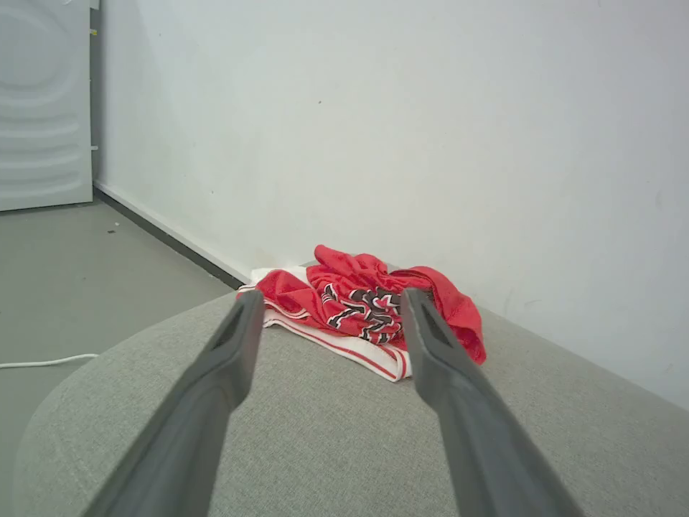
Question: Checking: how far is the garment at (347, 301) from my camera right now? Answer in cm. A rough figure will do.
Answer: 36

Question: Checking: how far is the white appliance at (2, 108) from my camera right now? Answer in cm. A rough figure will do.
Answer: 100

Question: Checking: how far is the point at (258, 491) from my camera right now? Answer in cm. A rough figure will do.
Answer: 23

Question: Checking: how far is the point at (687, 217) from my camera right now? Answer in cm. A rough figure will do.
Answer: 50

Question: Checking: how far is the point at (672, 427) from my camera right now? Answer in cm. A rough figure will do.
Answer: 37

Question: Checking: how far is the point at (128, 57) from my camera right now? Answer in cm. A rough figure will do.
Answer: 112

